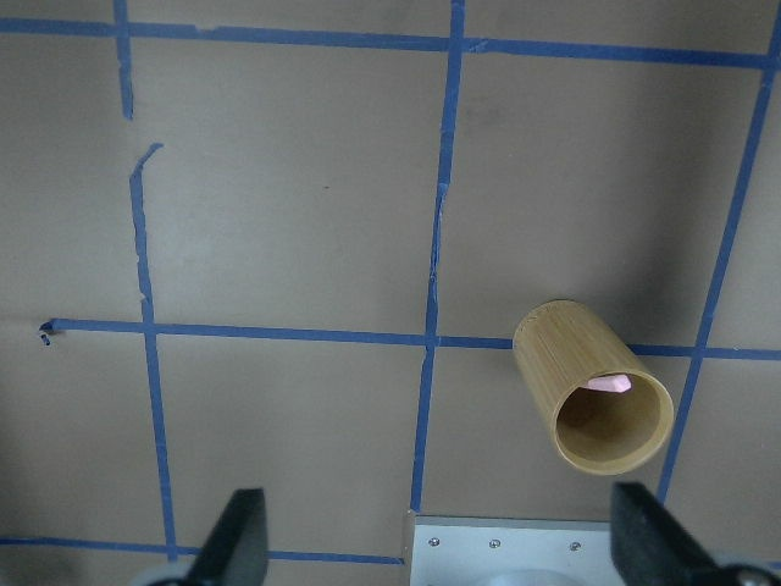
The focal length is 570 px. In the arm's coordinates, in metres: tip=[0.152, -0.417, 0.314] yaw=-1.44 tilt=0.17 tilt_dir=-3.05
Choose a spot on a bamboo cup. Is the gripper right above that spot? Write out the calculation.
Bamboo cup: at (603, 432)
Spot straight below the gripper: (409, 255)
Error right in the picture: about 0.141 m
Error up in the picture: about -0.120 m
Picture right, in the arm's axes = (cos(yaw), sin(yaw)) = (cos(-1.44), sin(-1.44)) = (0.130, -0.991)
Picture up, in the arm's axes = (-sin(yaw), cos(yaw)) = (0.991, 0.130)
Move = error right * picture right + error up * picture up = 0.141 * (0.130, -0.991) + (-0.120) * (0.991, 0.130) = (-0.101, -0.155) m
Goal = tip + move = (0.152, -0.417) + (-0.101, -0.155) = (0.051, -0.572) m
Length of the move = sqrt((-0.101)^2 + (-0.155)^2) = 0.185 m
Lined up (within 0.02 m)? 0.185 >= 0.02, so no
